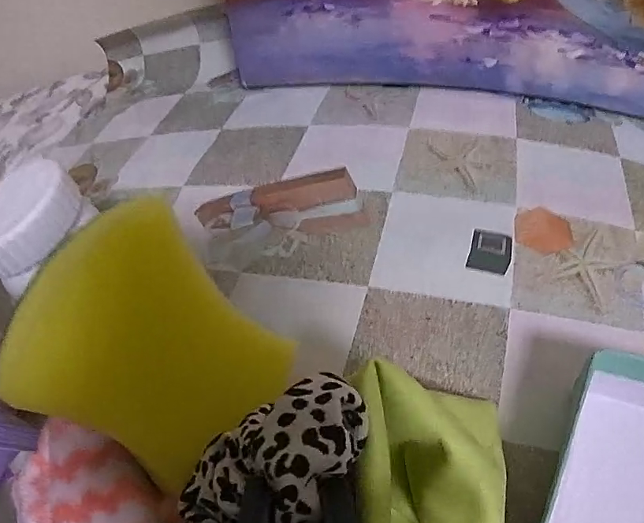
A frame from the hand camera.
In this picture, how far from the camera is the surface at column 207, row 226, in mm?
The range from the camera to the surface at column 207, row 226 is 275 millimetres.
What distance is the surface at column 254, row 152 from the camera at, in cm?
The depth of the surface at column 254, row 152 is 31.1 centimetres.
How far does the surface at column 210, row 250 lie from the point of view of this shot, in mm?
From the viewpoint of this photo, the surface at column 210, row 250 is 262 millimetres away.
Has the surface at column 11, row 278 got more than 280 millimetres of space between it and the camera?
No.
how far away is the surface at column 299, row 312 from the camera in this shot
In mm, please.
The depth of the surface at column 299, row 312 is 223 millimetres.
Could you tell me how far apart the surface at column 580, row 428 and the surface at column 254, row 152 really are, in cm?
From the surface at column 580, row 428 to the surface at column 254, row 152 it is 24.7 centimetres.
